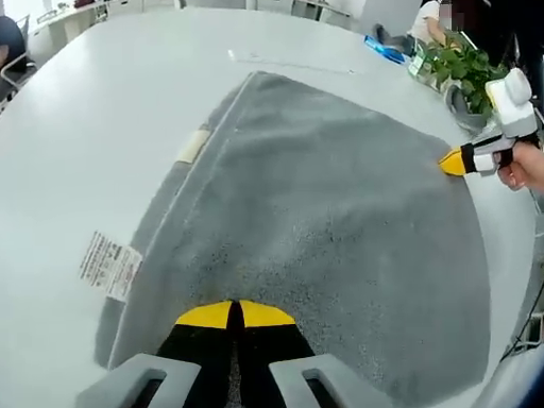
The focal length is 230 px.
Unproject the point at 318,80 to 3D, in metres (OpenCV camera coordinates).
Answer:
(0.077, -0.190, 0.308)

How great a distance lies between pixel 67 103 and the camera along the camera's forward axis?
0.18 meters

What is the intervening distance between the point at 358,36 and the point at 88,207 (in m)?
1.12

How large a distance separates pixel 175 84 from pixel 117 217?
0.19 m

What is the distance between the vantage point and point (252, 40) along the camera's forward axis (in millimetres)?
368

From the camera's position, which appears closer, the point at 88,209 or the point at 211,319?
the point at 211,319

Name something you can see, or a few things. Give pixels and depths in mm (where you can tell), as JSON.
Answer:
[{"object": "grey towel", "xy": [317, 218], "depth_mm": 150}, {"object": "potted plant", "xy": [460, 64]}, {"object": "white care label", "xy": [109, 265]}, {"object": "white table", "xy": [115, 90], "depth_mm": 206}]

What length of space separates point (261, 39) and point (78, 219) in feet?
1.52

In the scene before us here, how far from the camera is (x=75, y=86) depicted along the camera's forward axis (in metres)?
0.20

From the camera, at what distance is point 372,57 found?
0.53 m

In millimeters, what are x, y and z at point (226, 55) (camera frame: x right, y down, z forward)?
(-65, -238, 301)

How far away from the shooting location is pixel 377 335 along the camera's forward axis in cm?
11.4

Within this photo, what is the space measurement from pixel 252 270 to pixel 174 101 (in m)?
0.20

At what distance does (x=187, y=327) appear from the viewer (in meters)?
0.08

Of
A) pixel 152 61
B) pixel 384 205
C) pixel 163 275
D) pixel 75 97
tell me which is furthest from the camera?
pixel 152 61

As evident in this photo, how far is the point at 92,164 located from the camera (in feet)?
0.48

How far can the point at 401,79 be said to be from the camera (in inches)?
19.14

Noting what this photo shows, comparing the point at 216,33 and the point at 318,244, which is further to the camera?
the point at 216,33
